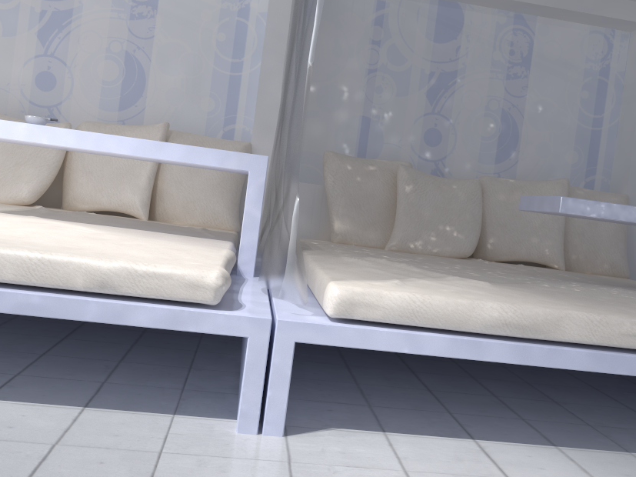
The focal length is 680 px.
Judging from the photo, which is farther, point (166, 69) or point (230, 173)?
point (166, 69)

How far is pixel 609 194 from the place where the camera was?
3898 millimetres

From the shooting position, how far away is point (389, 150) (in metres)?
3.98

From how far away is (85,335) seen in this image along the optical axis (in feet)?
8.55

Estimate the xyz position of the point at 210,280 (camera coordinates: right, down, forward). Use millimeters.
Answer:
(-270, 105, 1730)

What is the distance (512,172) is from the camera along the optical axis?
4065 mm

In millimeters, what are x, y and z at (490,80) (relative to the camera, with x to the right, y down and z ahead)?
(1030, -944, 4014)

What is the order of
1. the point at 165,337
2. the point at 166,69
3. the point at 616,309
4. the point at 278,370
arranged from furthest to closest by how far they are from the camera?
the point at 166,69
the point at 165,337
the point at 616,309
the point at 278,370

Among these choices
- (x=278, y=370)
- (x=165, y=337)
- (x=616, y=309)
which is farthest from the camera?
(x=165, y=337)

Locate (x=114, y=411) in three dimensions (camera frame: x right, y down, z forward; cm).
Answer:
(-52, 45, 180)

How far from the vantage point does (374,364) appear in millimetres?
2700

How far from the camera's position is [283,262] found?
1995 millimetres

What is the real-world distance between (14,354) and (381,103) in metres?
2.48

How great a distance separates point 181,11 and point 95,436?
281cm

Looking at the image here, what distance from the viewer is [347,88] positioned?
3.94 m

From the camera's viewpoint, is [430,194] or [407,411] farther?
[430,194]

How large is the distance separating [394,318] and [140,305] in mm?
643

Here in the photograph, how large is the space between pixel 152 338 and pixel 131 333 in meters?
0.11

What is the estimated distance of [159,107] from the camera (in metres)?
3.84

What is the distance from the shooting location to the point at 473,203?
12.1 feet

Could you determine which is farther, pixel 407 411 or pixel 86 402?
pixel 407 411

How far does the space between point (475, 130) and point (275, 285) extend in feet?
7.84

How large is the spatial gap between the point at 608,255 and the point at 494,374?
55.6 inches
